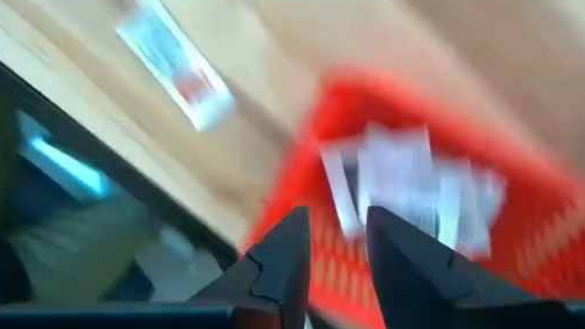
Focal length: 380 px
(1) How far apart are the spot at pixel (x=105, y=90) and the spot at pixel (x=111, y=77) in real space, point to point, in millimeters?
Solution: 11 mm
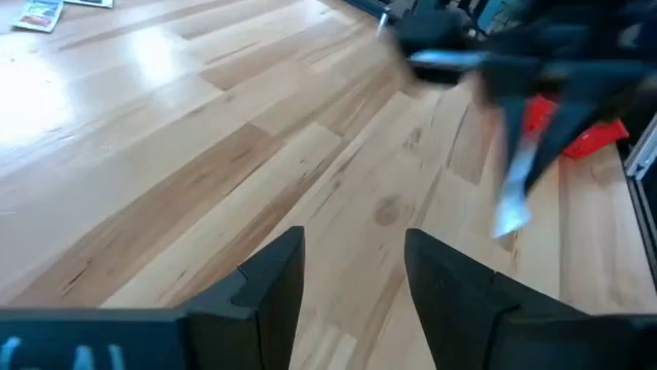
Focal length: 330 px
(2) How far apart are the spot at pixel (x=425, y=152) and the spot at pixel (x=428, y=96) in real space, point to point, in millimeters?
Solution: 127 mm
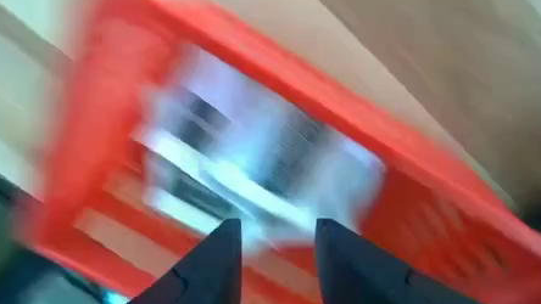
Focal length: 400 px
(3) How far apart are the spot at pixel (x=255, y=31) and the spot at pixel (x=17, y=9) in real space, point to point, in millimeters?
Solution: 102 mm
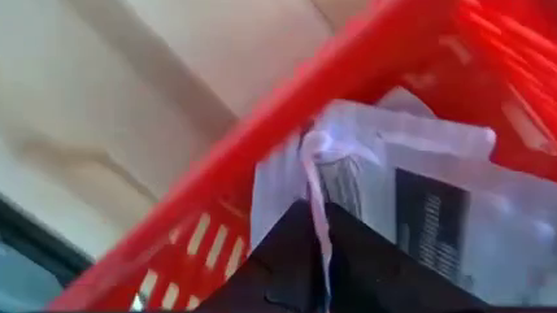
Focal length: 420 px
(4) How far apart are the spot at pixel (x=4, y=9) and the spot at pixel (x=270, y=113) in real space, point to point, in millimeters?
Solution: 75 mm
